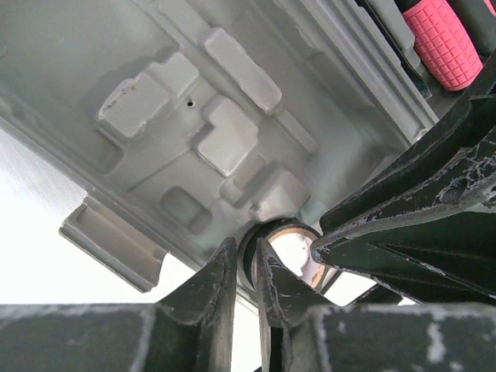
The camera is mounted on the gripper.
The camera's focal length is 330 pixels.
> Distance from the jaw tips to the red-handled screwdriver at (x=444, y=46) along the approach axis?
The approach-axis offset between the TCP and the red-handled screwdriver at (x=444, y=46) is 87 mm.
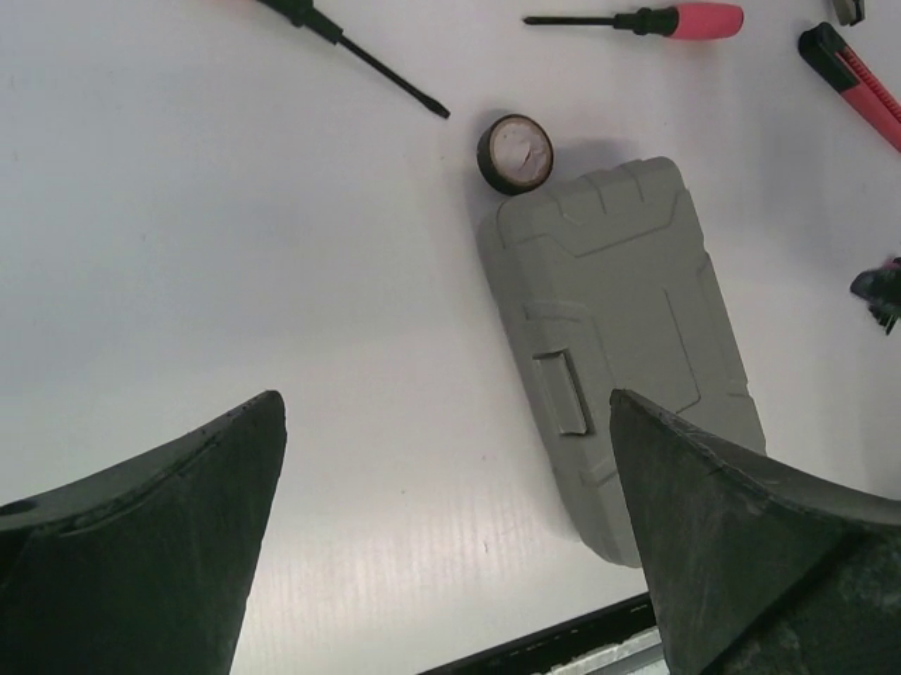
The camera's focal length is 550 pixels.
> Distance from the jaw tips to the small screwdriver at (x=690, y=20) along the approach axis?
The approach-axis offset between the TCP and the small screwdriver at (x=690, y=20) is 295 mm.
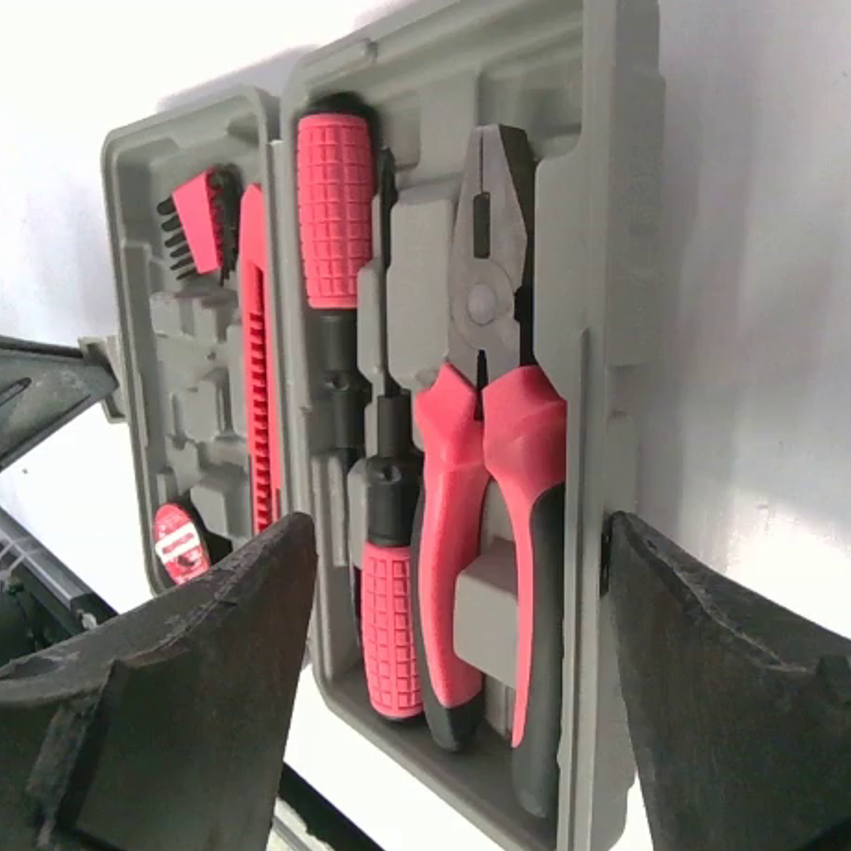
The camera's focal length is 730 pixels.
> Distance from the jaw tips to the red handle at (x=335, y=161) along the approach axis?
The approach-axis offset between the TCP and the red handle at (x=335, y=161) is 101 mm.
